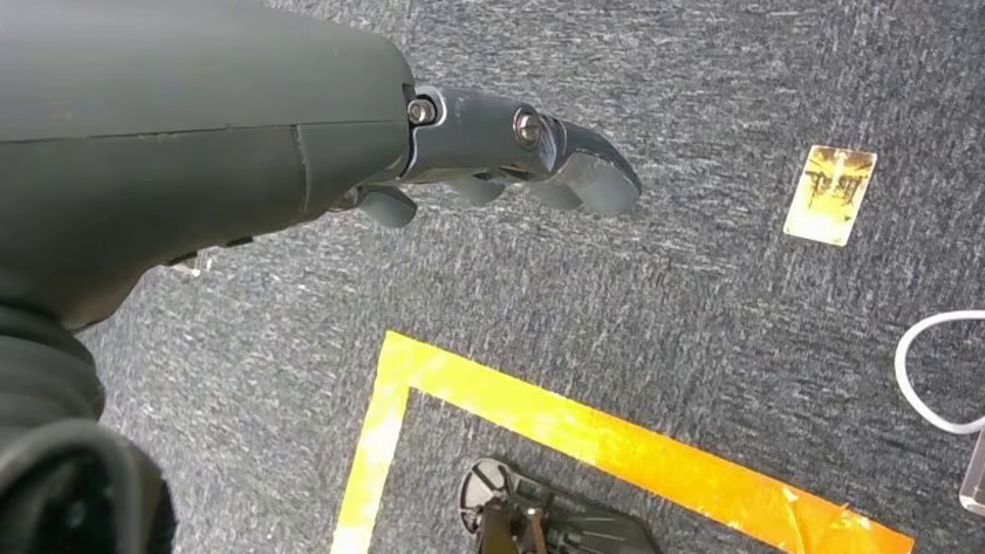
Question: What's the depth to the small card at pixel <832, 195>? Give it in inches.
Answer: 20.0

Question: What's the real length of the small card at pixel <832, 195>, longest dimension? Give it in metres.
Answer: 0.082

